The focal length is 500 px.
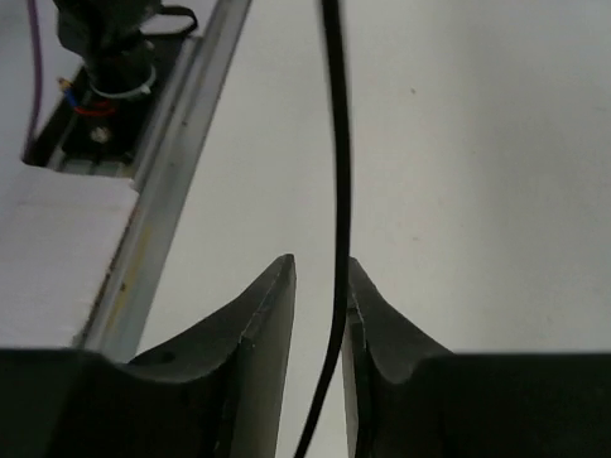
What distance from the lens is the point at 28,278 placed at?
401 mm

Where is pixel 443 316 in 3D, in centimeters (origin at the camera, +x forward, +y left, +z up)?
(37.1, -10.5, -6.6)

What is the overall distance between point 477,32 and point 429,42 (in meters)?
0.068

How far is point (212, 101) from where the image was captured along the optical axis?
0.540 meters

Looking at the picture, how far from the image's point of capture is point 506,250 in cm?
40.5

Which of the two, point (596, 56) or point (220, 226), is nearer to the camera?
point (220, 226)

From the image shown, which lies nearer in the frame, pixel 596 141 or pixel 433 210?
pixel 433 210

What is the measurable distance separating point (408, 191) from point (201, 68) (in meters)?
0.293

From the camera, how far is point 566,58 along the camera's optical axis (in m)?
0.563

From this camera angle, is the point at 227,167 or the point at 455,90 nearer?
the point at 227,167

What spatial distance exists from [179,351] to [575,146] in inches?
19.73

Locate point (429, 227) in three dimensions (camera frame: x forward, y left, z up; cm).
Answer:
(42.0, -10.7, 0.1)

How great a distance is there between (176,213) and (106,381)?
420 millimetres

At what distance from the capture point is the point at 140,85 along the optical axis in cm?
50.6

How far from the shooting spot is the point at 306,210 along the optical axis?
0.435 metres

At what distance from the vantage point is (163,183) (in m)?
0.467

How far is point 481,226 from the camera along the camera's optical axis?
42.0cm

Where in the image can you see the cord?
[337, 131]
